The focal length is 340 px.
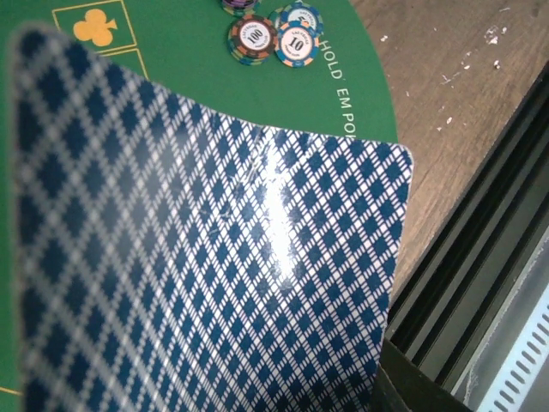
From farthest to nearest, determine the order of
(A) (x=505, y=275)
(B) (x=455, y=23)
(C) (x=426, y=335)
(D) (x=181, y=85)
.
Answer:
(B) (x=455, y=23), (A) (x=505, y=275), (C) (x=426, y=335), (D) (x=181, y=85)

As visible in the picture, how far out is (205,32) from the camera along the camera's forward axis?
0.29 metres

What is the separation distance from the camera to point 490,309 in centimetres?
32.2

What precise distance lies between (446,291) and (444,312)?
0.80 inches

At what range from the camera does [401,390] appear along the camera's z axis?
5.6cm

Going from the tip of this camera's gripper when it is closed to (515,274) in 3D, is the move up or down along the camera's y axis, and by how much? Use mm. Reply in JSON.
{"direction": "down", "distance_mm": 30}

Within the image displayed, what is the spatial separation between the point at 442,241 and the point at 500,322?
0.10 m

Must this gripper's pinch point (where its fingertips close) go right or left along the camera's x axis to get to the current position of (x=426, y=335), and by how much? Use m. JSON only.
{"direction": "right", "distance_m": 0.136}

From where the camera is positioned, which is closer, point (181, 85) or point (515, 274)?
point (181, 85)

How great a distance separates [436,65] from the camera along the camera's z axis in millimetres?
342

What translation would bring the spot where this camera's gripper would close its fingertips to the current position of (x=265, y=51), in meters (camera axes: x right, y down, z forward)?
(-0.012, -0.172, 0.198)

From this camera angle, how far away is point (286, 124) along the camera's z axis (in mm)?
300

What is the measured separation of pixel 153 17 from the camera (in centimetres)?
28.7

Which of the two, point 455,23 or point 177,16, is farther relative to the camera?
point 455,23

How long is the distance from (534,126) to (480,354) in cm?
24.7

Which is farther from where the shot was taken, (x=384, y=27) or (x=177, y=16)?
(x=384, y=27)

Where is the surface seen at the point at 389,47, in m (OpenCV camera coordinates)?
(0.111, -0.161, 0.332)

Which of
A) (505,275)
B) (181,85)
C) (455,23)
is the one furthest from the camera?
(455,23)

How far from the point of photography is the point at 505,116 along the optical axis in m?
0.35

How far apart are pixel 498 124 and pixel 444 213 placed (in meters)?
0.12

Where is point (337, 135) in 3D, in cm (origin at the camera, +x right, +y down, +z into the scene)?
(5.5, -6.8, 30.9)

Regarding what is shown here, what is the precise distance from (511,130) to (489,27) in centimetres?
11.6

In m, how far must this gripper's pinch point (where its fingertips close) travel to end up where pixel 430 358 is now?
0.27

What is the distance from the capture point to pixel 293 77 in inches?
12.07

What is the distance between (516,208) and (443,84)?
14.7 centimetres

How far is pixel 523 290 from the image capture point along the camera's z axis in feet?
1.09

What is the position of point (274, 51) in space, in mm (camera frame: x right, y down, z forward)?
(-4, -143, 303)
